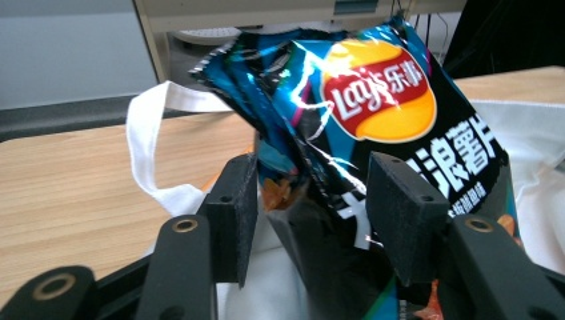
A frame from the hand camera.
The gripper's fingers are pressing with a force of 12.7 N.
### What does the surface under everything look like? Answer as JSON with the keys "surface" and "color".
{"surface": "wood-grain tabletop", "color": "light brown"}

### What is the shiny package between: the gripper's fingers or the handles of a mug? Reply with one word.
Fingers

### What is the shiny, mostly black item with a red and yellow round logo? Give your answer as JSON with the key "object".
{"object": "chip bag"}

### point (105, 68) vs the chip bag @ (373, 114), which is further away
Point (105, 68).

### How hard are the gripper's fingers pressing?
With 12.7 N of force

